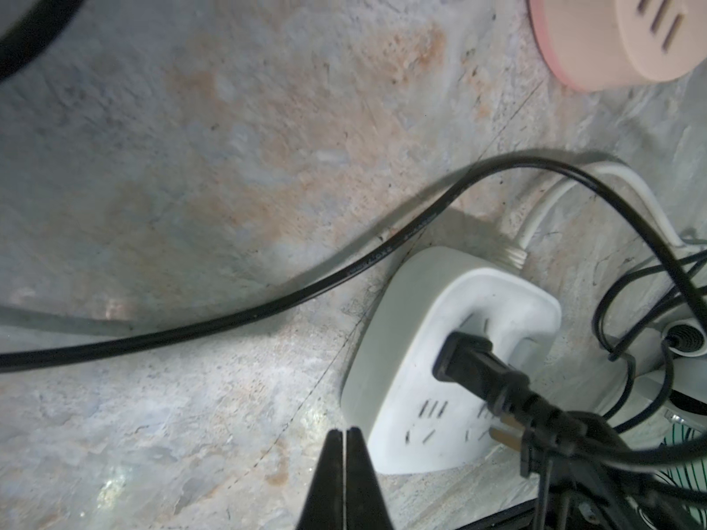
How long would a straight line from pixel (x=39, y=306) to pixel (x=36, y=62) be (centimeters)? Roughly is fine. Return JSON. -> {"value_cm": 6}
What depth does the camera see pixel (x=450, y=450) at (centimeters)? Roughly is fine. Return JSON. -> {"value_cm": 15}
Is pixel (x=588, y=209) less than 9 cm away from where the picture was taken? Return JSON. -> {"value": false}
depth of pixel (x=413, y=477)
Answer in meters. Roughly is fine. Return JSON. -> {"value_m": 0.20}
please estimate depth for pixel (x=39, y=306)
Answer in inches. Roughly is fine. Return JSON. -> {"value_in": 3}
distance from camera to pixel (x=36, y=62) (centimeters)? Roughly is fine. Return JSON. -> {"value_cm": 7}
